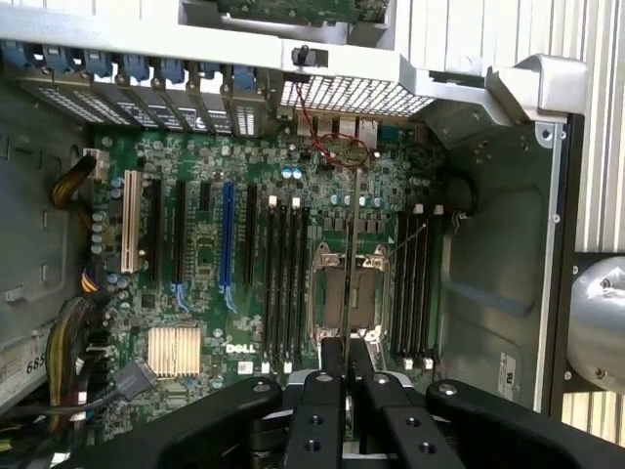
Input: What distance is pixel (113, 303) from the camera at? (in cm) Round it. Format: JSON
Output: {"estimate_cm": 34}
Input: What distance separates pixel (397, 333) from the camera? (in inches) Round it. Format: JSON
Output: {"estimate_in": 15}
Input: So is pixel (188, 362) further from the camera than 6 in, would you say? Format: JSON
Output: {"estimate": true}
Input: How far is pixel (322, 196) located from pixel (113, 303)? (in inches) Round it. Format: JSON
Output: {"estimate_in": 8}
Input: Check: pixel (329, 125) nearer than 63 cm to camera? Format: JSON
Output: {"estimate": true}
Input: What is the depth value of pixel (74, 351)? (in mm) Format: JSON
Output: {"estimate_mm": 264}
